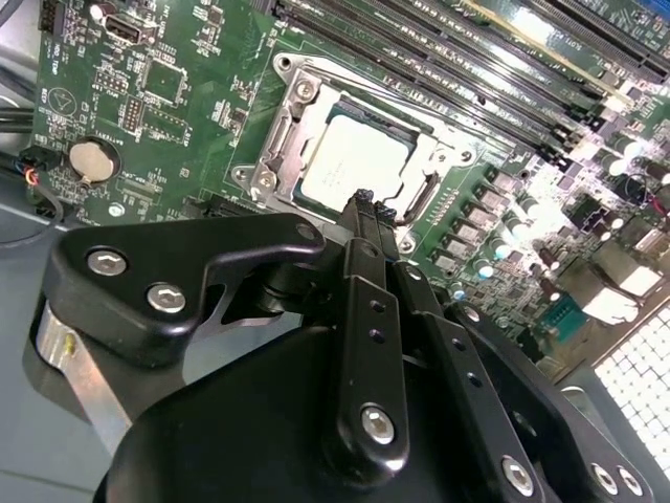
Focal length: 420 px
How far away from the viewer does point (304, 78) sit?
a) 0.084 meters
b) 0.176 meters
b)
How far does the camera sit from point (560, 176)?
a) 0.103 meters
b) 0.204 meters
b)
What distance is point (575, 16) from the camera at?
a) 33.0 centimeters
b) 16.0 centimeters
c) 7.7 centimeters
b)
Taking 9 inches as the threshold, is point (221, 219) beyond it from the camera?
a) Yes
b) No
b)
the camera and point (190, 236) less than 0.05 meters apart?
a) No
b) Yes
a)
